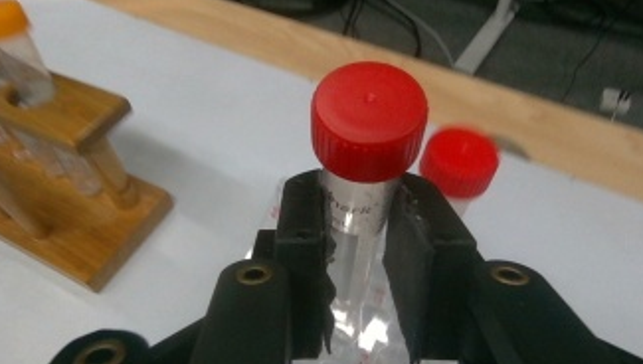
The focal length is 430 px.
1. In terms of distance to the camera, which is greater: the red cap @ 367,121 or the spot at pixel 76,86?
spot at pixel 76,86
2. distance from the spot at pixel 642,254 to the spot at pixel 76,86 in mm? Number only.
318
3. Estimate the camera's range to the spot at pixel 606,135. I need it in mm. Number only.
336
4. For this image, determine the depth of the spot at pixel 0,169. I need it in mm. Number only.
267
5. Has the spot at pixel 173,279 got more than 300 millimetres of space between it and the camera?
no
